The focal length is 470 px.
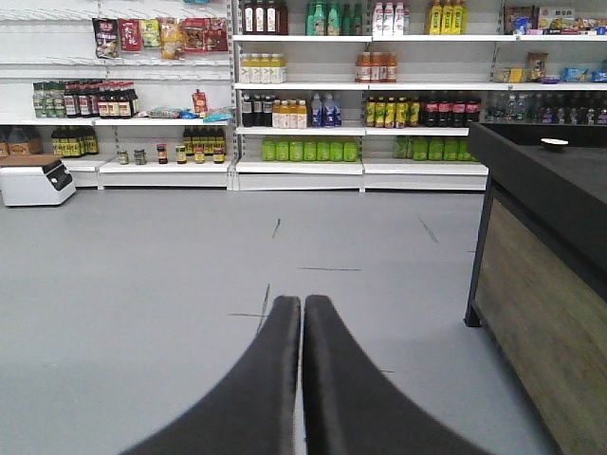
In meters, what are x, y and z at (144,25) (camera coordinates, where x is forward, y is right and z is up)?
(3.212, -1.065, 1.285)

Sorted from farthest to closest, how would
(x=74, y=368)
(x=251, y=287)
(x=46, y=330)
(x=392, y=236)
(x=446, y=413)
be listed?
(x=392, y=236) > (x=251, y=287) > (x=46, y=330) > (x=74, y=368) > (x=446, y=413)

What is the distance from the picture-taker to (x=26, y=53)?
10.993 feet

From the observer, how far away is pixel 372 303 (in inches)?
74.08

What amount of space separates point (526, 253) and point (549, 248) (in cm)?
13.2

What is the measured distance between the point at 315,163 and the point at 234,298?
1.615m

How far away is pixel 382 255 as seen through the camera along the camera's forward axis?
229.3 cm

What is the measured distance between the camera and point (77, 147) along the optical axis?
3.388m

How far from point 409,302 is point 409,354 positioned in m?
0.333

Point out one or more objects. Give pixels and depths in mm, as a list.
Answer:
- dark counter [540,285]: 1206 mm

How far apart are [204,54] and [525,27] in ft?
6.966

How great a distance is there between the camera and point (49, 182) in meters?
2.906

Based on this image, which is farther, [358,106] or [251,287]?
[358,106]

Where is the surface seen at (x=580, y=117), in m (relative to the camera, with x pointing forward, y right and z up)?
(3.085, 1.823, 0.633)

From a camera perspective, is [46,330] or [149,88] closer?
[46,330]

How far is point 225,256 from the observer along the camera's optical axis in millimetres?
2288

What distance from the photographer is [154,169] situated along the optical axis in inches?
127.02

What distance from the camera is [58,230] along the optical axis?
2.585 meters
